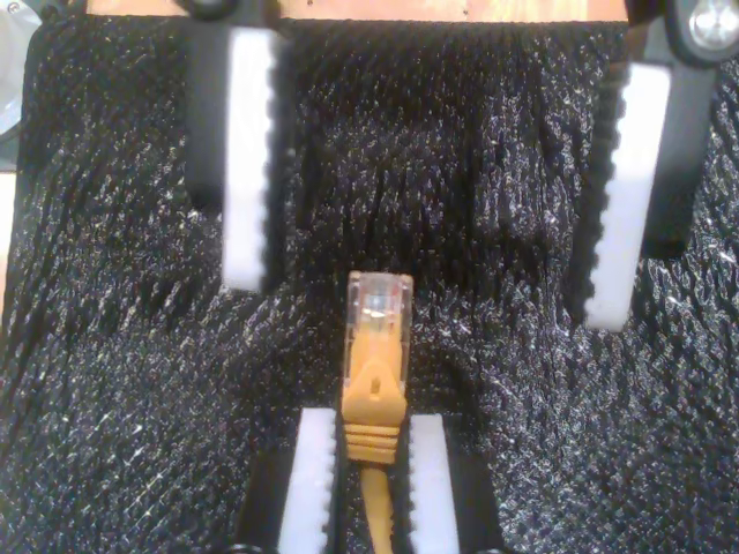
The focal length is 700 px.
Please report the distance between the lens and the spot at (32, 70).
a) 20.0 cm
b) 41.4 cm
b) 41.4 cm
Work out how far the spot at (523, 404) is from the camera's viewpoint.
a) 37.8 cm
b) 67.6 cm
a) 37.8 cm
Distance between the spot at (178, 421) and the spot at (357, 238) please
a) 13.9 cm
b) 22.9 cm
a) 13.9 cm
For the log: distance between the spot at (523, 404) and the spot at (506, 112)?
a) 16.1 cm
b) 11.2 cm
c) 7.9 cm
a) 16.1 cm
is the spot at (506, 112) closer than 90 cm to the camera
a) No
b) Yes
b) Yes
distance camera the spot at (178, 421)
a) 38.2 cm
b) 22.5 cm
a) 38.2 cm
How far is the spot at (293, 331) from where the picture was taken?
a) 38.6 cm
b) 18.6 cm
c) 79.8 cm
a) 38.6 cm
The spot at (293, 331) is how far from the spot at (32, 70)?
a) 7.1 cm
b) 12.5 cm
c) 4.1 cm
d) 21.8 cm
d) 21.8 cm
